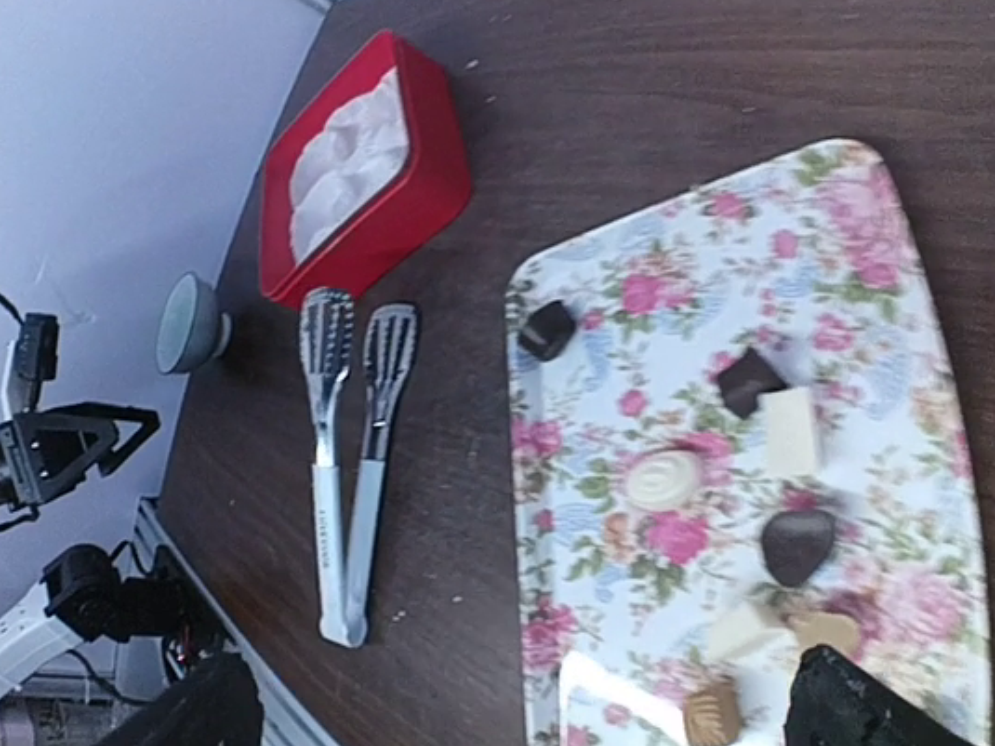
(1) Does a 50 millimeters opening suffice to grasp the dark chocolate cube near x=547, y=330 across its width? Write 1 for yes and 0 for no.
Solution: 1
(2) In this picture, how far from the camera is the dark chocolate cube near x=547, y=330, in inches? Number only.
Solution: 13.0
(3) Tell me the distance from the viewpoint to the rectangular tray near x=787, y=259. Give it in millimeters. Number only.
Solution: 271
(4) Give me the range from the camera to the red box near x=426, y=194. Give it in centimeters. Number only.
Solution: 40.9
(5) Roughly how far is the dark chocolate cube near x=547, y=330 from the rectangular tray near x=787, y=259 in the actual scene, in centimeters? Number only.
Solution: 12.8
